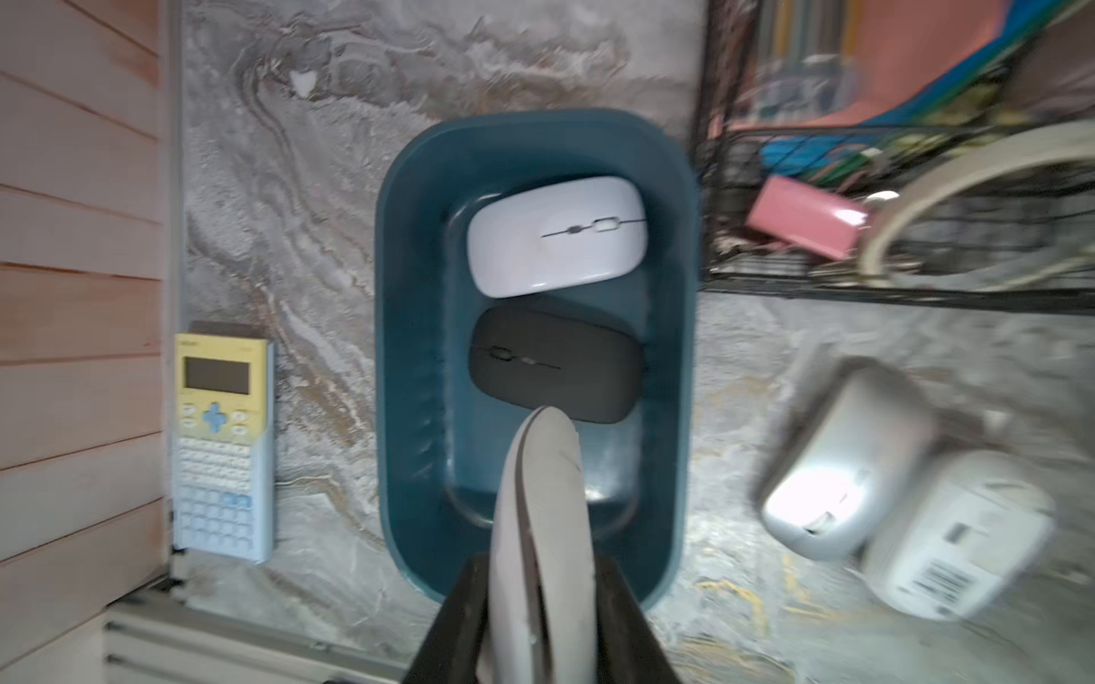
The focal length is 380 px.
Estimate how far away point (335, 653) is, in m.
0.31
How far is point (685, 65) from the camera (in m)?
0.23
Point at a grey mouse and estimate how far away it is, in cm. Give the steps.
Pixel: (846, 473)
Opposite edges: (789, 548), (912, 382)
Apparent size = √((912 − 789)² + (548 − 382)²) = 207 px
Real size ≈ 11.6 cm
Distance = focal length × real size ÷ apparent size = 380 × 11.6 ÷ 207 = 21.3 cm
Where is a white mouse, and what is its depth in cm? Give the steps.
Pixel: (556, 236)
Opposite edges: (468, 252), (645, 220)
Apparent size = √((645 − 468)² + (252 − 220)²) = 180 px
Real size ≈ 11.0 cm
Distance = focal length × real size ÷ apparent size = 380 × 11.0 ÷ 180 = 23.2 cm
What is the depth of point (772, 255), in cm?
22.0
